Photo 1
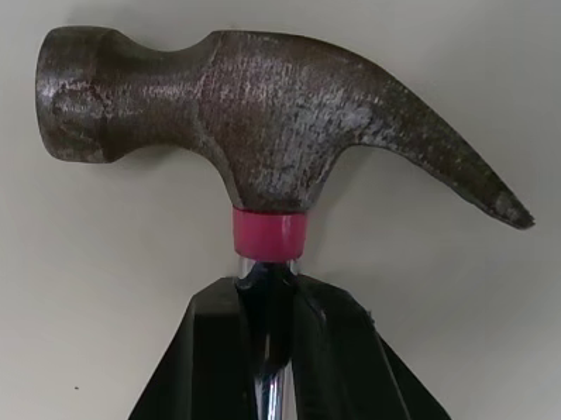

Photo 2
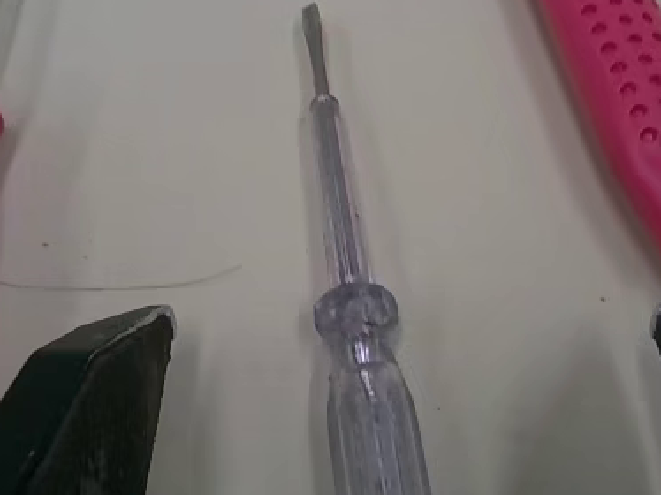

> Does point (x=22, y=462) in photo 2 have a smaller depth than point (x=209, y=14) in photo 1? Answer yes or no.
yes
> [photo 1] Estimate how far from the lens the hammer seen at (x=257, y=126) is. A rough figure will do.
82 millimetres
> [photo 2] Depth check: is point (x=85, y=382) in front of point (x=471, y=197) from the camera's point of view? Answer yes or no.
yes
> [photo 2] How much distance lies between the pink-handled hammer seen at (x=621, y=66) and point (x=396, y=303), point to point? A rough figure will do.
59 millimetres
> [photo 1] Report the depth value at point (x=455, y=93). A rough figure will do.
98 millimetres
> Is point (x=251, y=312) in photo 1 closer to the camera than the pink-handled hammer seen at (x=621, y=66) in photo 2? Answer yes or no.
yes
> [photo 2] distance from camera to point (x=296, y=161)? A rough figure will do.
130 millimetres
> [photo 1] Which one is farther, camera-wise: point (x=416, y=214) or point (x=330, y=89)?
point (x=416, y=214)
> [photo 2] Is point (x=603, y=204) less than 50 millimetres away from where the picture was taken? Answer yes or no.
no
